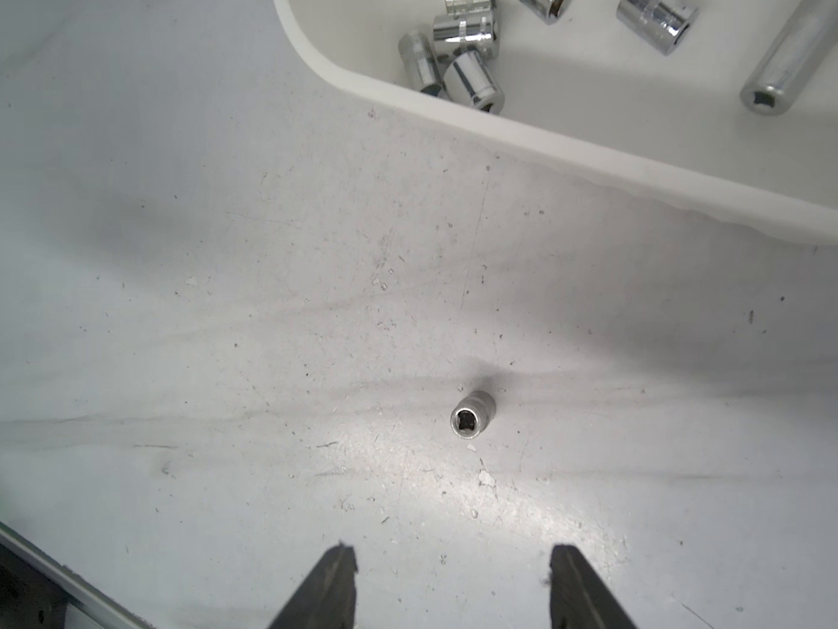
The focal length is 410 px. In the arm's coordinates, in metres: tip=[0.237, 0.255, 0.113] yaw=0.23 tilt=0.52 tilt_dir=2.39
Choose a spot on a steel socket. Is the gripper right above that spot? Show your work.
Steel socket: pixel (651, 10)
Where the gripper would land: (520, 445)
Gap right in the image: about 0.050 m
Gap up in the image: about 0.166 m
Image right, in the arm's axes = (cos(yaw), sin(yaw)) = (cos(0.23), sin(0.23)) = (0.974, 0.228)
Image up, in the arm's axes = (-sin(yaw), cos(yaw)) = (-0.228, 0.974)
Move = gap right * image right + gap up * image up = 0.050 * (0.974, 0.228) + 0.166 * (-0.228, 0.974) = (0.011, 0.173) m
Target = tip + move = (0.237, 0.255) + (0.011, 0.173) = (0.248, 0.428) m
Length of the move = sqrt(0.011^2 + 0.173^2) = 0.173 m
Lined up (within 0.02 m)? 0.173 >= 0.02, so no
